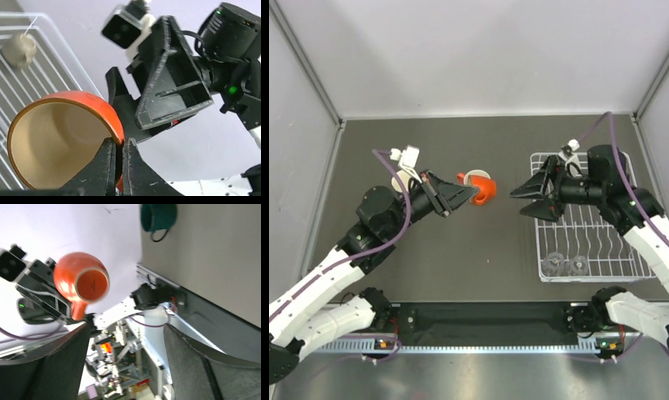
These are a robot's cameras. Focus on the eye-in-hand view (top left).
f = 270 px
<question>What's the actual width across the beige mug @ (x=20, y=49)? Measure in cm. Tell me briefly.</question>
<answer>Measured across, the beige mug @ (x=20, y=49) comes to 8.3cm.</answer>
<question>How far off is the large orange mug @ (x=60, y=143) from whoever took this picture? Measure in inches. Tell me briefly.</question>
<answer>The distance between the lens and the large orange mug @ (x=60, y=143) is 6.7in.</answer>
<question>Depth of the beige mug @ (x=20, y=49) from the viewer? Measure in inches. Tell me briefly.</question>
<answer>The distance from the camera to the beige mug @ (x=20, y=49) is 23.0in.</answer>
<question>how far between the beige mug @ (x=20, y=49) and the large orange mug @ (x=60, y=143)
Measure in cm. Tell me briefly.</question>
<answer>Straight-line distance, the beige mug @ (x=20, y=49) to the large orange mug @ (x=60, y=143): 47.9cm.</answer>
